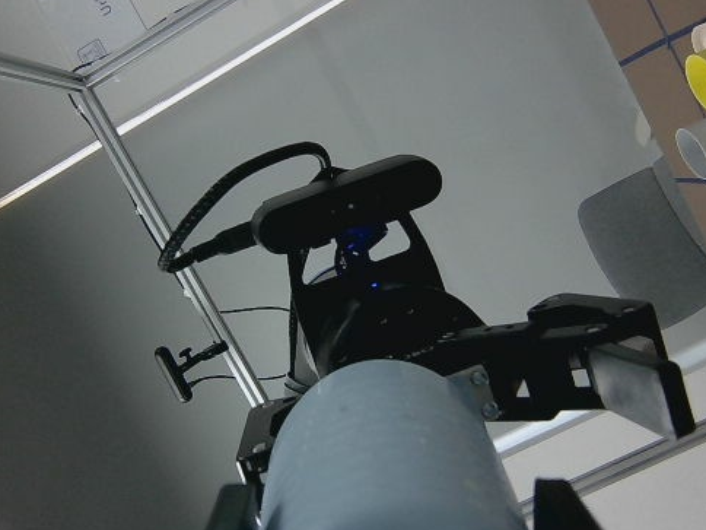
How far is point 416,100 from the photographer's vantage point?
2.456 m

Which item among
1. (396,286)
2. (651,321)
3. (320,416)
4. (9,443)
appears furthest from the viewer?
(9,443)

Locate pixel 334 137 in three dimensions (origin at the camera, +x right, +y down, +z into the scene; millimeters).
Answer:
(-67, -468, 2504)

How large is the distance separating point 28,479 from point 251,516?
3089mm

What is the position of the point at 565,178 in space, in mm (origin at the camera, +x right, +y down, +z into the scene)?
(756, -307, 2432)

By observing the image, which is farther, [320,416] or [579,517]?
[320,416]

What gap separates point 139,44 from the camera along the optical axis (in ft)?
4.348

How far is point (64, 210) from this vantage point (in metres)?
2.612

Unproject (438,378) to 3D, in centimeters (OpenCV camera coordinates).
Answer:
(2.4, 3.2, 18.9)

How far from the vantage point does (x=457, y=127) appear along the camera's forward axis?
2452mm

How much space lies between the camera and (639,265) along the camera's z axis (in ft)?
6.290

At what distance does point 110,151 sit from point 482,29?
1537 mm

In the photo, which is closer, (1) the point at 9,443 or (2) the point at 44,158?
(2) the point at 44,158

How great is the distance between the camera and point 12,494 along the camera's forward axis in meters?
2.816

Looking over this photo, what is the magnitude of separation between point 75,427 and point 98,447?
0.126 metres

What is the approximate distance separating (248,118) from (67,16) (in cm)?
78.9

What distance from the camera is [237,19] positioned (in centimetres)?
248.0

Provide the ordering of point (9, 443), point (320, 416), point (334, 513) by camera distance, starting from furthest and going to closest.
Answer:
1. point (9, 443)
2. point (320, 416)
3. point (334, 513)

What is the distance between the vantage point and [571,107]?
2400 millimetres

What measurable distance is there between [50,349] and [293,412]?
2794 mm

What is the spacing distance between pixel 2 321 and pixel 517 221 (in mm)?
2057

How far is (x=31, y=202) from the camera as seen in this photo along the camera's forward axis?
262.2cm

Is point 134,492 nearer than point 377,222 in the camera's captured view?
No
